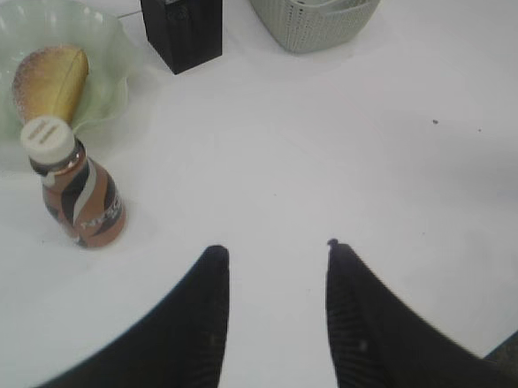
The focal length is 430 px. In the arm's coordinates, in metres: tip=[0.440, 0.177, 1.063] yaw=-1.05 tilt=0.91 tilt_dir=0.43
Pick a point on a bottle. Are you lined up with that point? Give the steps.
Bottle: at (80, 195)
Spot straight below the gripper: (230, 374)
Gap right in the picture ≈ -0.130 m
Gap up in the picture ≈ 0.117 m
Picture right, in the arm's axes = (cos(yaw), sin(yaw)) = (cos(-1.05), sin(-1.05)) = (0.498, -0.867)
Picture up, in the arm's axes = (-sin(yaw), cos(yaw)) = (0.867, 0.498)
Move = gap right × picture right + gap up × picture up = -0.130 × (0.498, -0.867) + 0.117 × (0.867, 0.498) = (0.037, 0.171) m
Target = tip + move = (0.440, 0.177) + (0.037, 0.171) = (0.477, 0.348) m
Length of the move = √(0.037² + 0.171²) = 0.175 m
Lined up (within 0.02 m)? 0.175 ≥ 0.02, so no
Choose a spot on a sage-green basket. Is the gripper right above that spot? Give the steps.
Sage-green basket: at (293, 3)
Spot straight below the gripper: (230, 374)
Gap right in the picture ≈ 0.045 m
Gap up in the picture ≈ 0.378 m
Picture right, in the arm's axes = (cos(yaw), sin(yaw)) = (cos(-1.05), sin(-1.05)) = (0.498, -0.867)
Picture up, in the arm's axes = (-sin(yaw), cos(yaw)) = (0.867, 0.498)
Move = gap right × picture right + gap up × picture up = 0.045 × (0.498, -0.867) + 0.378 × (0.867, 0.498) = (0.350, 0.149) m
Target = tip + move = (0.440, 0.177) + (0.350, 0.149) = (0.790, 0.326) m
Length of the move = √(0.350² + 0.149²) = 0.380 m
Lined up (within 0.02 m)? 0.380 ≥ 0.02, so no
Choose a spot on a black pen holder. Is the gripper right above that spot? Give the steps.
Black pen holder: at (183, 27)
Spot straight below the gripper: (230, 374)
Gap right in the picture ≈ -0.077 m
Gap up in the picture ≈ 0.345 m
Picture right, in the arm's axes = (cos(yaw), sin(yaw)) = (cos(-1.05), sin(-1.05)) = (0.498, -0.867)
Picture up, in the arm's axes = (-sin(yaw), cos(yaw)) = (0.867, 0.498)
Move = gap right × picture right + gap up × picture up = -0.077 × (0.498, -0.867) + 0.345 × (0.867, 0.498) = (0.261, 0.239) m
Target = tip + move = (0.440, 0.177) + (0.261, 0.239) = (0.701, 0.416) m
Length of the move = √(0.261² + 0.239²) = 0.354 m
Lined up (within 0.02 m)? 0.354 ≥ 0.02, so no
